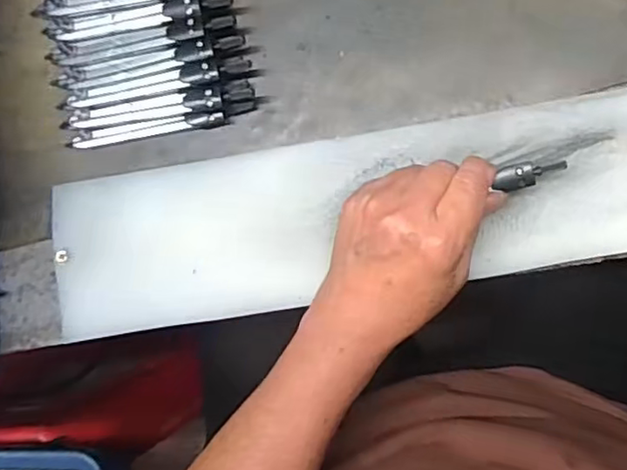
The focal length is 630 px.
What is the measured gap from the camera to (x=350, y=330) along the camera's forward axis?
1.052 ft

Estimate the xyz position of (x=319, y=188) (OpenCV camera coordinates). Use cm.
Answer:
(0.5, -2.8, 37.0)

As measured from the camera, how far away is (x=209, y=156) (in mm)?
388

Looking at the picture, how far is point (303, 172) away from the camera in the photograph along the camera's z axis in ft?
1.23

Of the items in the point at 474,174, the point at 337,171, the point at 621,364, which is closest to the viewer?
the point at 474,174

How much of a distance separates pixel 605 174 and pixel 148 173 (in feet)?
0.88

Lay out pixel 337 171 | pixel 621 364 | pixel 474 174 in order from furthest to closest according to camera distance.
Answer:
pixel 621 364 → pixel 337 171 → pixel 474 174

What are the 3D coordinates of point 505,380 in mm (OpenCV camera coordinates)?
(129, 97, 412)

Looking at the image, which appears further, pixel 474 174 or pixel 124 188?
pixel 124 188

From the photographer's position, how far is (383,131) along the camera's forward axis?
1.212 ft

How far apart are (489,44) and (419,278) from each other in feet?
0.52

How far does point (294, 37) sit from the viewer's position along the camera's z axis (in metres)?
0.38

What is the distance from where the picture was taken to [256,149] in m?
0.39

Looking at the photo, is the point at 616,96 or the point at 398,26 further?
the point at 398,26

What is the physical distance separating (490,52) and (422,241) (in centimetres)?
14.4

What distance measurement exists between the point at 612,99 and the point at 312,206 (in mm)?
183

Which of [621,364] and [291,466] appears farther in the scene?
[621,364]

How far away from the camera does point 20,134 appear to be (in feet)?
1.36

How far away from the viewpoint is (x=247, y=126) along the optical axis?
0.39 meters

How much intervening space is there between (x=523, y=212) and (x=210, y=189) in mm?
183

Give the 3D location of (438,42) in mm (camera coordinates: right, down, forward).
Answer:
(76, -117, 369)

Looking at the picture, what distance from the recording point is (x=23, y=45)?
1.377ft

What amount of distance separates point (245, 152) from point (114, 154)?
7.9cm
